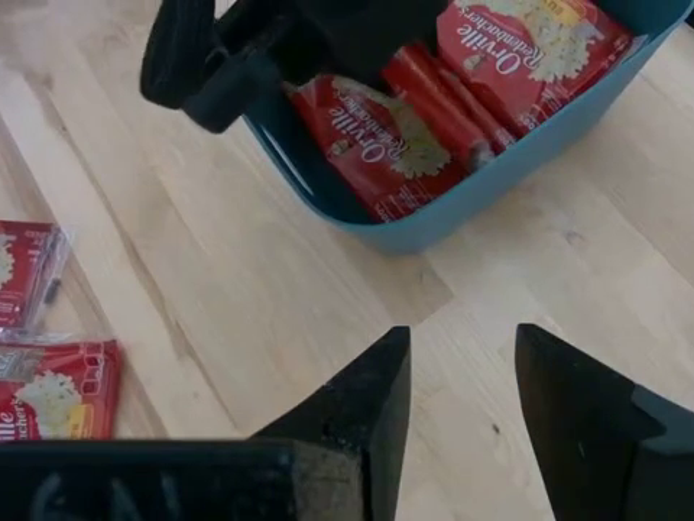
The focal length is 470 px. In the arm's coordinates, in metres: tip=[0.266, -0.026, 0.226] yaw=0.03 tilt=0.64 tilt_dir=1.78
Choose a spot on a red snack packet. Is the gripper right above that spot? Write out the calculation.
Red snack packet: pixel (52, 385)
Where the gripper would land: (474, 375)
Offset right in the picture ≈ -0.316 m
Offset up in the picture ≈ -0.007 m
Picture right, in the arm's axes = (cos(yaw), sin(yaw)) = (cos(0.03), sin(0.03)) = (1.000, 0.030)
Picture up, in the arm's axes = (-sin(yaw), cos(yaw)) = (-0.030, 1.000)
Move = offset right · picture right + offset up · picture up = -0.316 · (1.000, 0.030) + (-0.007) · (-0.030, 1.000) = (-0.316, -0.016) m
Target = tip + move = (0.266, -0.026) + (-0.316, -0.016) = (-0.050, -0.042) m
Distance to move = √((-0.316)² + (-0.016)²) = 0.316 m
Lined up (within 0.02 m)? 0.316 ≥ 0.02, so no
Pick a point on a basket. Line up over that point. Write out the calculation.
Basket: pixel (642, 20)
Where the gripper would land: (474, 375)
Offset right in the picture ≈ 0.122 m
Offset up in the picture ≈ 0.227 m
Picture right, in the arm's axes = (cos(yaw), sin(yaw)) = (cos(0.03), sin(0.03)) = (1.000, 0.030)
Picture up, in the arm's axes = (-sin(yaw), cos(yaw)) = (-0.030, 1.000)
Move = offset right · picture right + offset up · picture up = 0.122 · (1.000, 0.030) + 0.227 · (-0.030, 1.000) = (0.115, 0.231) m
Target = tip + move = (0.266, -0.026) + (0.115, 0.231) = (0.381, 0.205) m
Distance to move = √(0.115² + 0.231²) = 0.258 m
Lined up before moving (within 0.02 m)? 0.258 ≥ 0.02, so no
